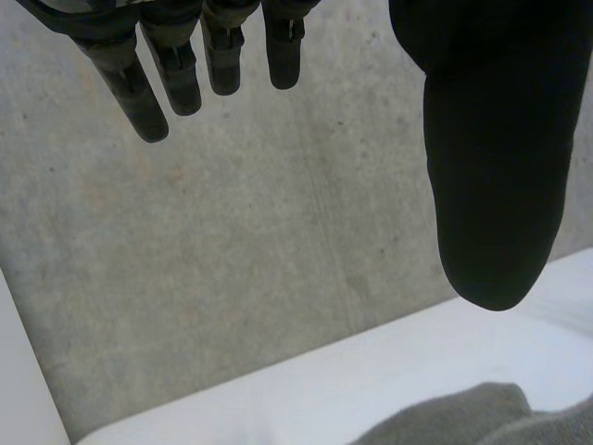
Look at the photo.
Between the point at (560, 332) and the point at (190, 347), the one more in the foreground is the point at (560, 332).
From where the picture was taken, the point at (546, 298) is about 69.7 cm away.
The distance between the camera and the point at (202, 339) comes out to 69.3 cm.
The straight-line distance between the point at (22, 130) and the point at (233, 318) is 48.5 cm.
The depth of the point at (331, 292) is 73.9 cm.
